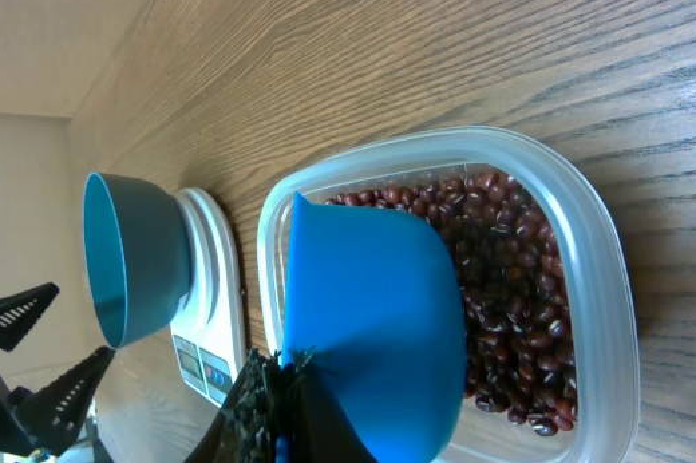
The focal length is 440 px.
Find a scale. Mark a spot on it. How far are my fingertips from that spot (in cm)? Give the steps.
Where the fingertips would meet: at (291, 379), depth ~ 9.5 cm
Scale: at (208, 333), depth ~ 42.3 cm
Forward = object depth - fingertip depth = 42.3 - 9.5 = 32.8 cm
Right of the fingertips ~ -8.2 cm
Down from the fingertips ~ 7.6 cm
Straight-line distance = sqrt(forward**2 + right**2 + down**2) = sqrt(32.8**2 + (-8.2)**2 + 7.6**2) = 34.7 cm
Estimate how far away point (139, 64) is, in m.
0.597
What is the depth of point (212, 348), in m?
0.419
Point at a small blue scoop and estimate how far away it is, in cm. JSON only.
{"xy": [374, 304], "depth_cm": 11.3}
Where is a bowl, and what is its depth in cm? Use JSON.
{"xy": [407, 161], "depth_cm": 15.2}
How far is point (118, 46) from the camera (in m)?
0.677
